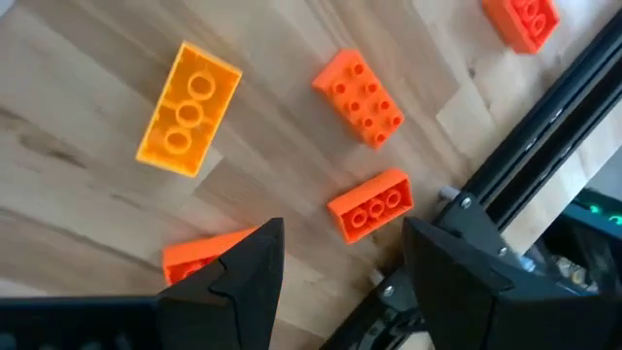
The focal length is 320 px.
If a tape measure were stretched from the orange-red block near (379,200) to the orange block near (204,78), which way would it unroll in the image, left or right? left
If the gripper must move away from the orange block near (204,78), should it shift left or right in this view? right
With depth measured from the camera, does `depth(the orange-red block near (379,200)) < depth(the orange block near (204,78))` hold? no
